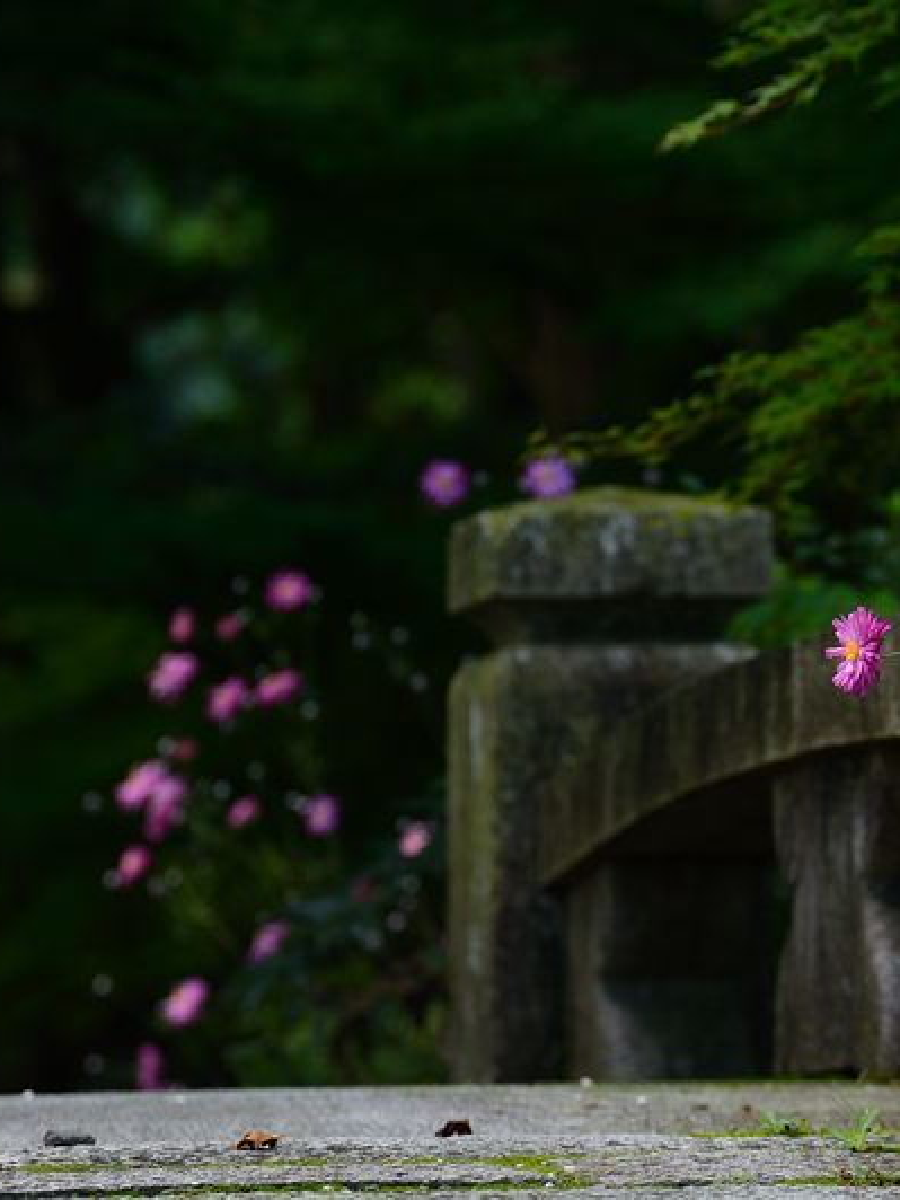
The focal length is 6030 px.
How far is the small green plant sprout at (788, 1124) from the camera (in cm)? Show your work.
Edge pixels: (757, 1121), (812, 1130)
Physical span ≈ 7.8 cm
Span in pixels = √((812 − 757)² + (1130 − 1121)²) = 56 px
Distance from the camera = focal length × physical span / span in pixels = 6030 × 7.8 / 56 = 839.9 cm
